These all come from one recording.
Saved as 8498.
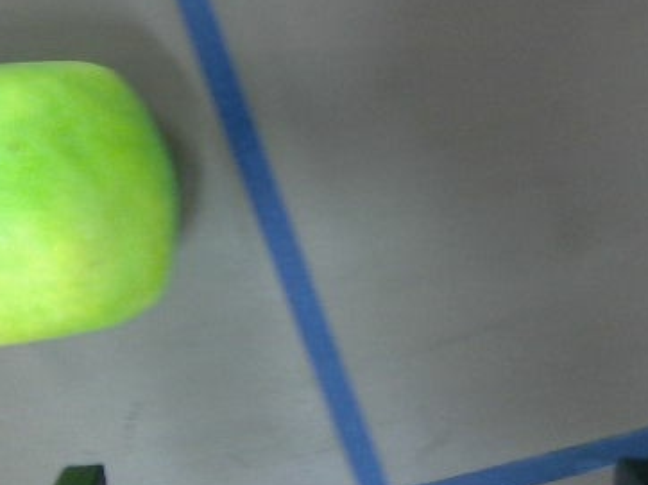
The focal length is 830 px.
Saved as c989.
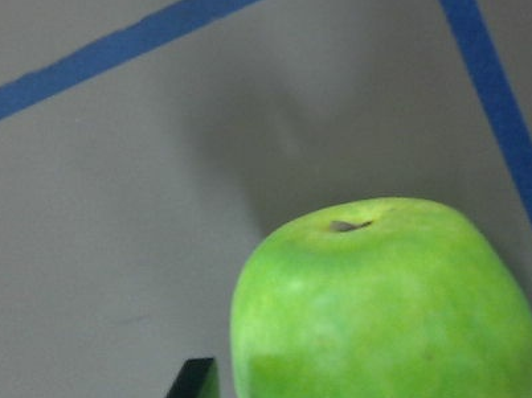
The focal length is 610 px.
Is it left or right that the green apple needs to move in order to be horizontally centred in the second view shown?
left
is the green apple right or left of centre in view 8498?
left
